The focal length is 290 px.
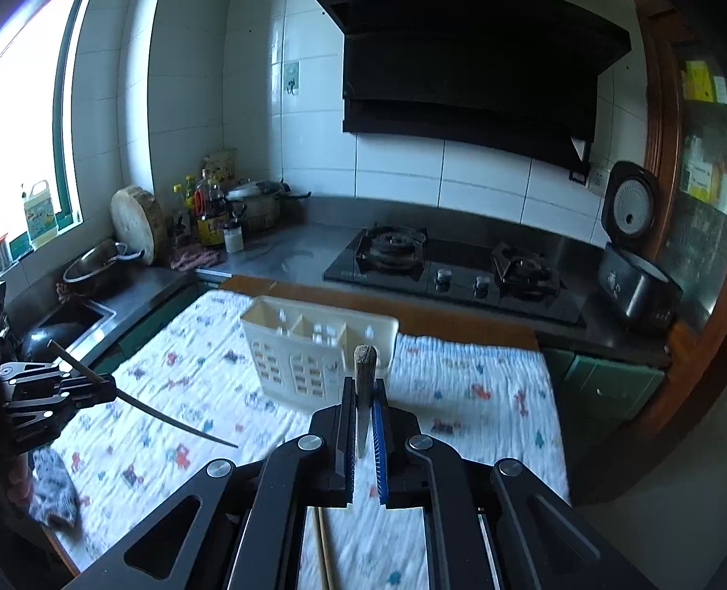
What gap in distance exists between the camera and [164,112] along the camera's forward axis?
75.6 cm

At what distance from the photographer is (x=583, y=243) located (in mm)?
911

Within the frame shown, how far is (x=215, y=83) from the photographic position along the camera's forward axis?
0.94 m

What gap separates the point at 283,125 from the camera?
1043mm

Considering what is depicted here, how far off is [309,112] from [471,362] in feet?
3.52

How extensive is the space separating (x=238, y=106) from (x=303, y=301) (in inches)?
41.08

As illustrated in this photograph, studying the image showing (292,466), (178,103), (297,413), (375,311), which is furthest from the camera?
(178,103)

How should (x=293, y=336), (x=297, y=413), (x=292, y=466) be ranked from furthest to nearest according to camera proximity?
(x=297, y=413) → (x=293, y=336) → (x=292, y=466)

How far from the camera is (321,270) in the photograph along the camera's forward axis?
82.2 cm

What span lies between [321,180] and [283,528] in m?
1.22

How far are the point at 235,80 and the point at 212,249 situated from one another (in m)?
0.82

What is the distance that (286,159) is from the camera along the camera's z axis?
1.12 m

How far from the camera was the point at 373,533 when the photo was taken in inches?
9.46

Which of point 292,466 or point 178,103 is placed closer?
point 292,466

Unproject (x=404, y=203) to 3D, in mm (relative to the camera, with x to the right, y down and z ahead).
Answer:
(155, -351, 1070)

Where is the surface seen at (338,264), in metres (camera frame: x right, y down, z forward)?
(-0.073, -0.090, 0.851)

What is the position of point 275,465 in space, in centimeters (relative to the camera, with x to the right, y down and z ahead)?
(-2.2, 4.1, 6.0)

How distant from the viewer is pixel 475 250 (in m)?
1.02

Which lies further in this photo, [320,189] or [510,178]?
[320,189]

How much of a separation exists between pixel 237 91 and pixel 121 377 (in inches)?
48.84

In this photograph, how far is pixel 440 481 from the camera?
0.06 m

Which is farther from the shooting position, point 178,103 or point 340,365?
point 178,103

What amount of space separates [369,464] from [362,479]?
0.02m
